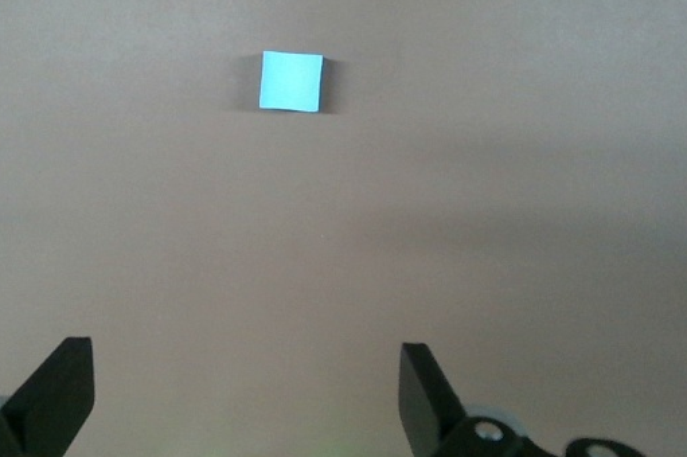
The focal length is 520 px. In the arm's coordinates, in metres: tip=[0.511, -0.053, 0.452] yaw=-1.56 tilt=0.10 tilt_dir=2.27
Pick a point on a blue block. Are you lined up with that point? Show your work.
Blue block: pixel (289, 74)
Spot straight below the gripper: (300, 170)
Offset right in the picture ≈ -0.007 m
Offset up in the picture ≈ 0.108 m
Picture right, in the arm's axes = (cos(yaw), sin(yaw)) = (cos(-1.56), sin(-1.56)) = (0.011, -1.000)
Picture up, in the arm's axes = (-sin(yaw), cos(yaw)) = (1.000, 0.011)
Move = offset right × picture right + offset up × picture up = -0.007 × (0.011, -1.000) + 0.108 × (1.000, 0.011) = (0.108, 0.008) m
Target = tip + move = (0.511, -0.053) + (0.108, 0.008) = (0.619, -0.045) m
Length of the move = √(0.108² + 0.008²) = 0.108 m
Lined up (within 0.02 m)? 0.108 ≥ 0.02, so no
